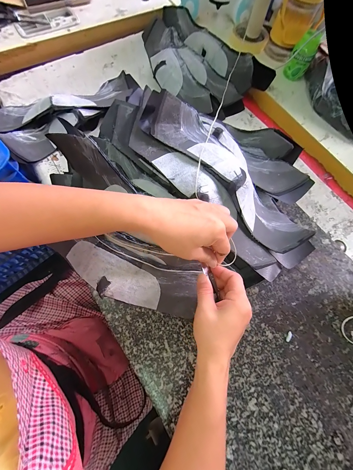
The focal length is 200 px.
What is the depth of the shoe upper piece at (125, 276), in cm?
29.1
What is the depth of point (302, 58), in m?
0.428
